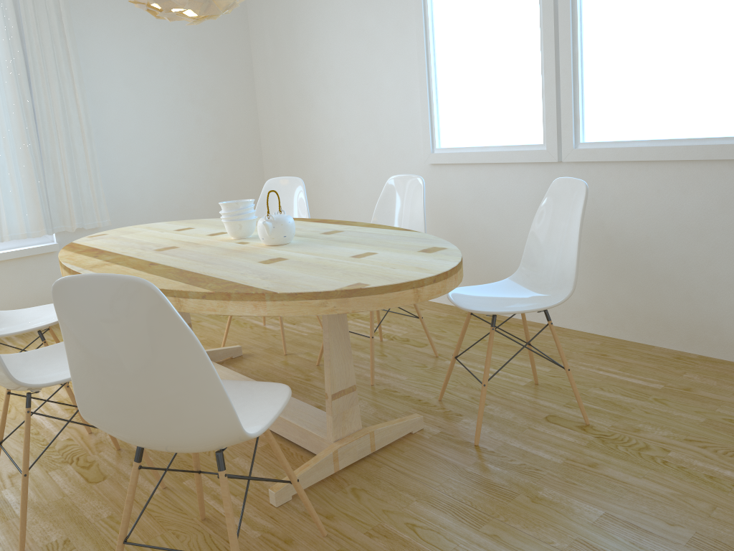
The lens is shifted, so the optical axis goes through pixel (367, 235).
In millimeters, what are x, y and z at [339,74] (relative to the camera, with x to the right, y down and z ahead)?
(-193, -1123, 4442)

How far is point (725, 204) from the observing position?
2735mm

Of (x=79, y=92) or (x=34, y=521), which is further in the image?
(x=79, y=92)

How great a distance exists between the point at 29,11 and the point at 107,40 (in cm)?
52

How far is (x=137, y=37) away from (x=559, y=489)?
408 centimetres

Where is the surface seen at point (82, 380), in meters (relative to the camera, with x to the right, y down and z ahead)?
(-0.64, 0.33, 1.43)

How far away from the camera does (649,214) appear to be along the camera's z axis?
2984 millimetres

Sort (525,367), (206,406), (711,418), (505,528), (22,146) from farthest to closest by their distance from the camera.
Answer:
(22,146), (525,367), (711,418), (505,528), (206,406)

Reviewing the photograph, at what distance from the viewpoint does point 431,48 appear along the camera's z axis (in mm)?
3776

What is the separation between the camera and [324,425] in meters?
2.30

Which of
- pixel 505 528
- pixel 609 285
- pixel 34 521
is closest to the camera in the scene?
pixel 505 528

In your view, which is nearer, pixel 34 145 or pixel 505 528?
pixel 505 528

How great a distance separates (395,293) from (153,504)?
110cm

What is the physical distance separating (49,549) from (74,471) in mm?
467

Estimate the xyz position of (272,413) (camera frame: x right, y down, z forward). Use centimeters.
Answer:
(-23, 44, 157)

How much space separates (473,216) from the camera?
3768 millimetres

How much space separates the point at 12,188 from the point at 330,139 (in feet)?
6.91

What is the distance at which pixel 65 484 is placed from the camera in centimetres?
222

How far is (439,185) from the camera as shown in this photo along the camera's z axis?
155 inches

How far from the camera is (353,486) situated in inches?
81.5

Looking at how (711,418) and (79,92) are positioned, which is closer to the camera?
(711,418)

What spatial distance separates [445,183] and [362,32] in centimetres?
119

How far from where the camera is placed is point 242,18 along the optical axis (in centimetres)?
511
